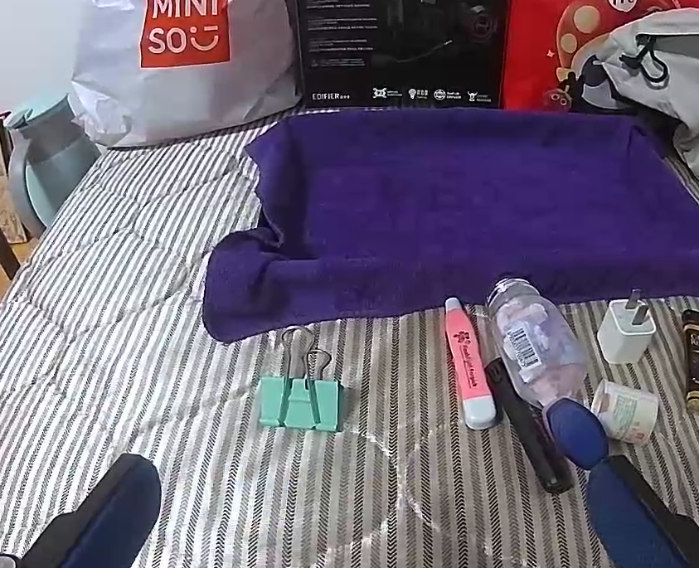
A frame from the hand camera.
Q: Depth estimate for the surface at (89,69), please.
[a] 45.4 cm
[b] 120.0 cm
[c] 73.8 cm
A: a
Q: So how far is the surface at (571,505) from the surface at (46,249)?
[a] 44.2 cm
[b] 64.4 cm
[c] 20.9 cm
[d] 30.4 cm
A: a
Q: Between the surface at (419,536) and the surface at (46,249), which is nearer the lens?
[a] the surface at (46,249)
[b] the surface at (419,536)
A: b
